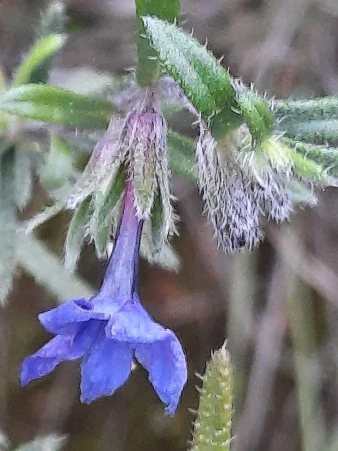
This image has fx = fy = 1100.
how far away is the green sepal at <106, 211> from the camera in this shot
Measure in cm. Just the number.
7.2

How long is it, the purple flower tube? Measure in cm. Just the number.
1.3

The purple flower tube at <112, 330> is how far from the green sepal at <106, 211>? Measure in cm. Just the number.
0.9

